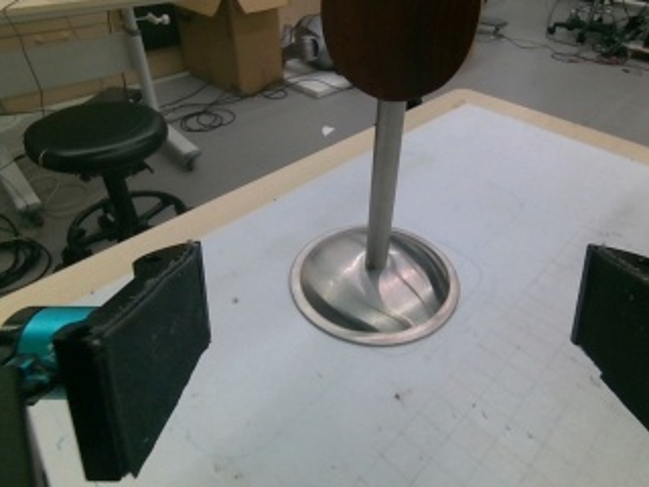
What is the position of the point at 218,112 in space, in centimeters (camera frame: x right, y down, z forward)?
(-52.5, -64.9, 220.9)

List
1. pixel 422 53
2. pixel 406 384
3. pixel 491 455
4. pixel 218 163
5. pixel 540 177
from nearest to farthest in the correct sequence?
pixel 422 53 → pixel 491 455 → pixel 406 384 → pixel 540 177 → pixel 218 163

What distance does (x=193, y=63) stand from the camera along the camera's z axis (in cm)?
255.7

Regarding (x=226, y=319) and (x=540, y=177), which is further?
(x=540, y=177)

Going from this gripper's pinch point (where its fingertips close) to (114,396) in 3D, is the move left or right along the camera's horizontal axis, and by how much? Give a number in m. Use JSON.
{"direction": "left", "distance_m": 0.043}

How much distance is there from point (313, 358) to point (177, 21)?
2615mm

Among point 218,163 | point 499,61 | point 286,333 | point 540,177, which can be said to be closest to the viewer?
point 286,333

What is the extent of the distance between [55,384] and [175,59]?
2.87m

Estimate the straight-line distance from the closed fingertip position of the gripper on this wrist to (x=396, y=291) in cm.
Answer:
26.6

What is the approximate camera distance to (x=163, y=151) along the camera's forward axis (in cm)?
190.6

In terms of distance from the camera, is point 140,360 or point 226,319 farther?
point 226,319

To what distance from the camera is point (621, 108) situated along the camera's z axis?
226.9 centimetres

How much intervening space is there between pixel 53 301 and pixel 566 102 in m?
2.61

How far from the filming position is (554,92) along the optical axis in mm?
2432

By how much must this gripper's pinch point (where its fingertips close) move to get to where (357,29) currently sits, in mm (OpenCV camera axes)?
(1, -110, 97)

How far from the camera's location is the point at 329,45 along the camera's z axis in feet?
0.71

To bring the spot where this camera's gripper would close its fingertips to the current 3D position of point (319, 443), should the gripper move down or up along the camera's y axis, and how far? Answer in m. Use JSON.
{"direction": "down", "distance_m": 0.120}

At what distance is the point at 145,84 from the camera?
6.154ft

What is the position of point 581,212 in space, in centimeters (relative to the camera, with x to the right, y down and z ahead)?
(28.4, -3.5, 47.1)

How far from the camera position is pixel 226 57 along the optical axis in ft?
7.58

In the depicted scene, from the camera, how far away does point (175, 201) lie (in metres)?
1.41

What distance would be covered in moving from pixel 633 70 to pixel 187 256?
3.54 meters

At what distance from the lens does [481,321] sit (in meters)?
0.35

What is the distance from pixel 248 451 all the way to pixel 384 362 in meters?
0.11

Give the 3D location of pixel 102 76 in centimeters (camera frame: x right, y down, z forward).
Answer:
(-89.6, -67.8, 181.9)

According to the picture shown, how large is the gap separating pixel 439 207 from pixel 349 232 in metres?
0.11

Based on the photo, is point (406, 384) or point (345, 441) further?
point (406, 384)
